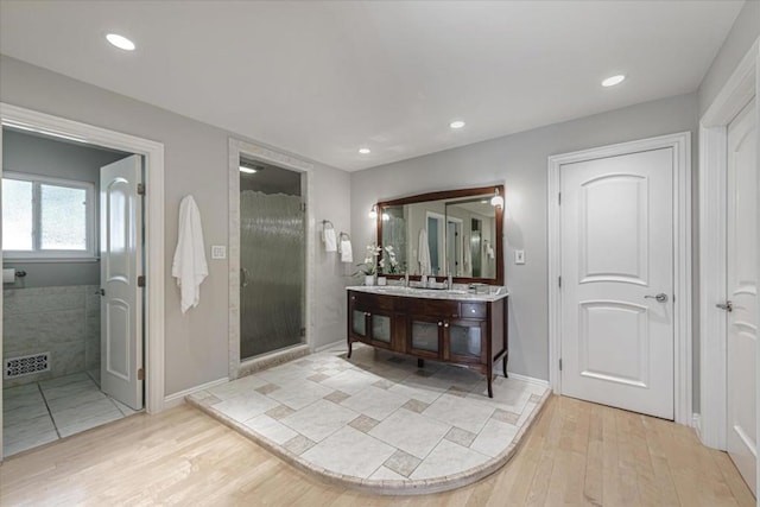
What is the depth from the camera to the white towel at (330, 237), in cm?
399.2
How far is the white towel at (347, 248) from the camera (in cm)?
419.9
